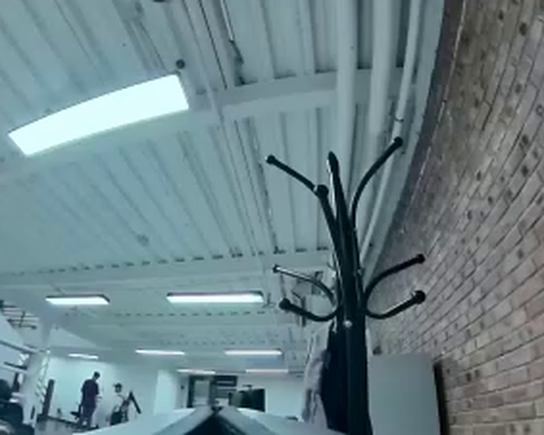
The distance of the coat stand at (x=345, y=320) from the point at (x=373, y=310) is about 2.61 meters.
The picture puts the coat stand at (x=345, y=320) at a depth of 0.51 meters.
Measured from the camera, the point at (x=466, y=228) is 1.20 meters away.
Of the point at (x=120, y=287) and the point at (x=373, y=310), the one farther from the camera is the point at (x=120, y=287).
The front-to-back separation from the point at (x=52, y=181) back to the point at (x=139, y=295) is 1.40 meters.
